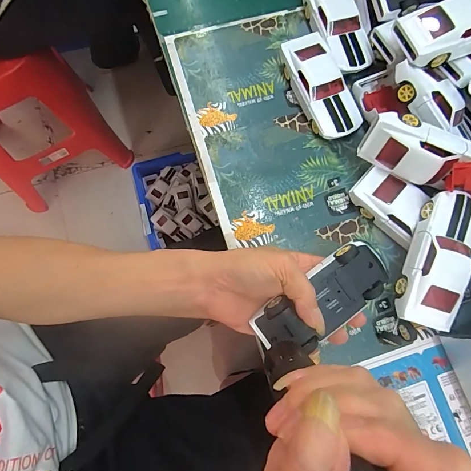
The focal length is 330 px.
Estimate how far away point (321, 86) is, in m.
0.364
